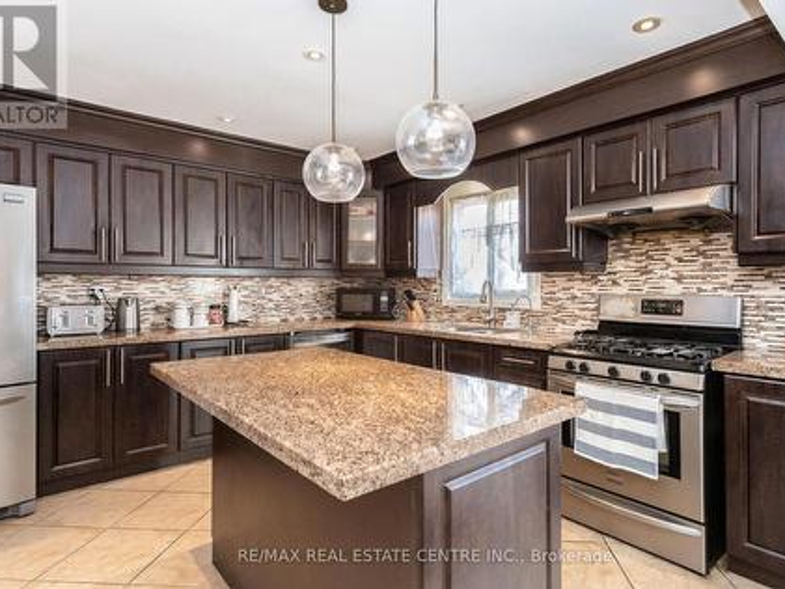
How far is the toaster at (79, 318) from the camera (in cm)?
321.1
